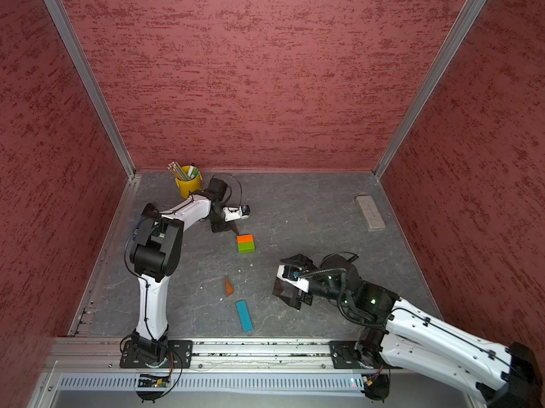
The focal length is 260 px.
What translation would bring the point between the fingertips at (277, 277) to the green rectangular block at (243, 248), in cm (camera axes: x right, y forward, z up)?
-9.9, 20.3, 4.0
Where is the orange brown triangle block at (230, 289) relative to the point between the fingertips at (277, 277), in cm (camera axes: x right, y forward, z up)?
-14.3, 11.4, -7.8
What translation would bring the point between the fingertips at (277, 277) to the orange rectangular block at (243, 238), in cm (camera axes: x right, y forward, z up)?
-9.7, 23.8, 7.2
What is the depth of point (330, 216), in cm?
108.1
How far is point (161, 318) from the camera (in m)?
0.646
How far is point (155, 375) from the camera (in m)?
0.749
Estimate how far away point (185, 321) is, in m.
0.813
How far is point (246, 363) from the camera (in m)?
0.743
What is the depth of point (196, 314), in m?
0.830
